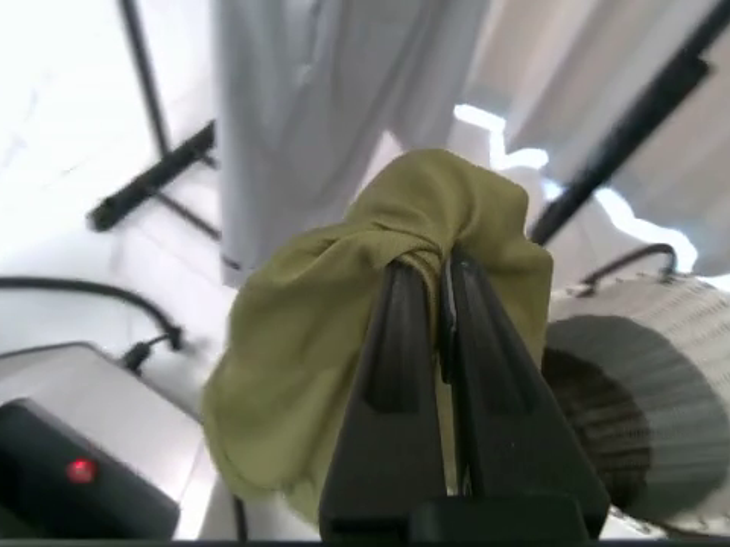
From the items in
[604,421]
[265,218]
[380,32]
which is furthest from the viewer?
[604,421]

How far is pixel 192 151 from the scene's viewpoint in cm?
111.8

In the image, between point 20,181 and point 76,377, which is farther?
point 20,181

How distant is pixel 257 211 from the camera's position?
70.7 cm

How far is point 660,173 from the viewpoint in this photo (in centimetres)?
116.6

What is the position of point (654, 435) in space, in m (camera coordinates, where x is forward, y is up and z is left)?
(0.837, -0.287, -0.513)

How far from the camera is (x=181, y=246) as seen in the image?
1.03 meters

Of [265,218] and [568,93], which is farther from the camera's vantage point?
[568,93]

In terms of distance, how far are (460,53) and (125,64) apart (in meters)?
0.97

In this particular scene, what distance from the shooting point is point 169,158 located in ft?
3.49

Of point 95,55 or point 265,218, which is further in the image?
point 95,55

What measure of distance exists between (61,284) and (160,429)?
47.9 cm

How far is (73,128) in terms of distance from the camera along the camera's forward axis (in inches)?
43.80

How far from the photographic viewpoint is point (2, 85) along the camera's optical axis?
1133 millimetres

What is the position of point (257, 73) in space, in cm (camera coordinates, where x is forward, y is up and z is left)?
(53.1, 21.5, 11.4)

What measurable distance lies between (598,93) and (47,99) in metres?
1.25

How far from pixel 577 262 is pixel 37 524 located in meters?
1.14

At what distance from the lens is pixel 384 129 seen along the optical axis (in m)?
0.69

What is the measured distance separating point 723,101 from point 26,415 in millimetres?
1314

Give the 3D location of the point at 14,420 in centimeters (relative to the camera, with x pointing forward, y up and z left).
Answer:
(60.1, -17.6, 41.8)

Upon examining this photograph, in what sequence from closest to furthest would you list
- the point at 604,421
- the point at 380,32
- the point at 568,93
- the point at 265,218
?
the point at 380,32 → the point at 265,218 → the point at 604,421 → the point at 568,93

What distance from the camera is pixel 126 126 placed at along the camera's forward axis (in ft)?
3.74

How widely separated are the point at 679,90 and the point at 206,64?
3.828 feet
